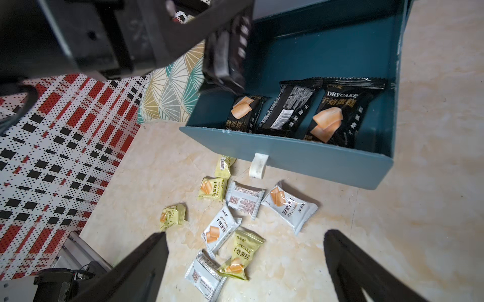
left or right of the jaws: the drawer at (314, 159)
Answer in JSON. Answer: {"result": "right"}
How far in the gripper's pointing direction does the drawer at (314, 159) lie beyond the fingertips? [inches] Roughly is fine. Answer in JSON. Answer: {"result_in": 2}
